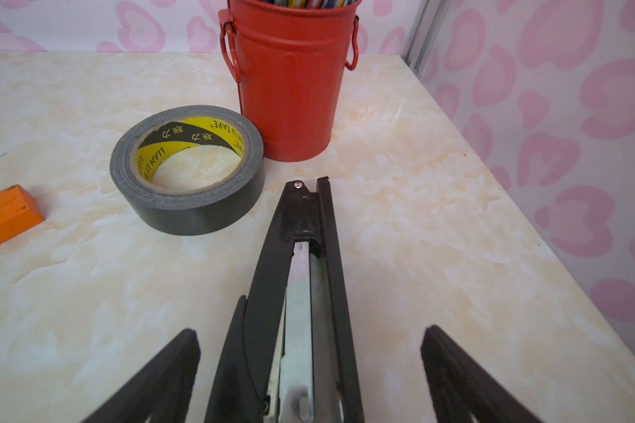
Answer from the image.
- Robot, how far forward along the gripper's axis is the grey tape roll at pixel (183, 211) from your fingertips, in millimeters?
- 78 millimeters
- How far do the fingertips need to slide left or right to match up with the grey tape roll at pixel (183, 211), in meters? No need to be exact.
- 0.08 meters to the left
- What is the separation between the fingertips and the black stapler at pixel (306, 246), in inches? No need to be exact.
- 3 inches
